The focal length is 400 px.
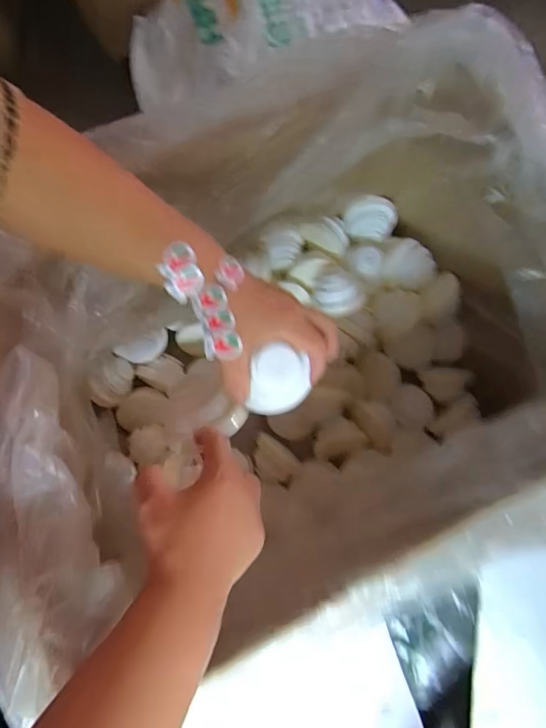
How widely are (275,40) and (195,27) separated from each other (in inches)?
10.13

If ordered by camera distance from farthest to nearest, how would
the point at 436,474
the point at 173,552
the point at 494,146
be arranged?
the point at 494,146 > the point at 436,474 > the point at 173,552

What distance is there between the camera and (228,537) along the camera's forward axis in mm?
267

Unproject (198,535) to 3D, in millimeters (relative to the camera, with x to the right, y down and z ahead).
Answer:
(-49, 114, 264)

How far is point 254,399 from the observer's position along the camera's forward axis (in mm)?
350

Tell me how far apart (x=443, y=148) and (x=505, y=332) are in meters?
0.263

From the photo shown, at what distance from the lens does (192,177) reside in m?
0.418

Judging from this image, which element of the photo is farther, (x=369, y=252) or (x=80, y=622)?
(x=369, y=252)

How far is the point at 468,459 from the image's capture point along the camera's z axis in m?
0.367

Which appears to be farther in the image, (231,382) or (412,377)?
(412,377)

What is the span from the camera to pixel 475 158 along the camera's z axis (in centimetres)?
45.1

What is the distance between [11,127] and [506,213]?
48.9 cm

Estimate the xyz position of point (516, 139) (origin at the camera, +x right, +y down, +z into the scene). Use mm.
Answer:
(243, -224, 398)

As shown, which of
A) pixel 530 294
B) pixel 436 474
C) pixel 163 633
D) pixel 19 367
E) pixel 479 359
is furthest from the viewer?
pixel 479 359

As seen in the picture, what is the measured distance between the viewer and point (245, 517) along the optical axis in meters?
0.283

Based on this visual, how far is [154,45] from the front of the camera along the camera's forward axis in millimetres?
1217

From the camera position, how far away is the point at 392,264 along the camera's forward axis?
63.5 centimetres

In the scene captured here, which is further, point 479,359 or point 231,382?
point 479,359

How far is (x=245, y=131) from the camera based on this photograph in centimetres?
43.8

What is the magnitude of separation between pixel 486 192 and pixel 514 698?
1.701 feet

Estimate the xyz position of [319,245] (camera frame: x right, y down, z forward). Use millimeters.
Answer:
(76, -196, 657)

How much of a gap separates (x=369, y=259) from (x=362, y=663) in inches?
21.13

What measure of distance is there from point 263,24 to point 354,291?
1.104 m
